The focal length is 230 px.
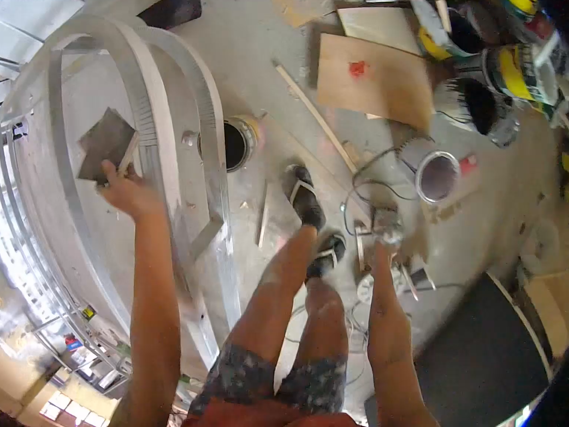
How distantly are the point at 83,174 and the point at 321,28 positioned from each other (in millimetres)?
782

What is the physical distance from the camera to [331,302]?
534 mm

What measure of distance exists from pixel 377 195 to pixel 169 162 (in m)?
0.718

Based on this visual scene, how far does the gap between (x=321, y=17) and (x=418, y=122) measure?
1.637 feet

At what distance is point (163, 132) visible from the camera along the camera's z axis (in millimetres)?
316

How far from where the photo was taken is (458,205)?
78.0 centimetres

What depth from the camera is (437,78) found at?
555 mm

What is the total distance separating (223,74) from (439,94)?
0.795 metres

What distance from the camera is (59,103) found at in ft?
1.064

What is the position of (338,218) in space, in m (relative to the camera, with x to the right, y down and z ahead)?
(0.207, 0.021, 0.858)

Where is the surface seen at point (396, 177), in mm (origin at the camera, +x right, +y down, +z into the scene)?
(419, -126, 764)

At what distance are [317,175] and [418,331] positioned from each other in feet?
3.459

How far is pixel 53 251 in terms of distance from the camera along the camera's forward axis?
1.677 metres

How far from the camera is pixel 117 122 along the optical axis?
0.935 ft

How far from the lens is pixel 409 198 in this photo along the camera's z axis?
0.781m

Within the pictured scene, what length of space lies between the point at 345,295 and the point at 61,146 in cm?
125.9

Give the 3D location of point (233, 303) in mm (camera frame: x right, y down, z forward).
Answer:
(-203, 374, 866)

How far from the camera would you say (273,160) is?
2.656 feet
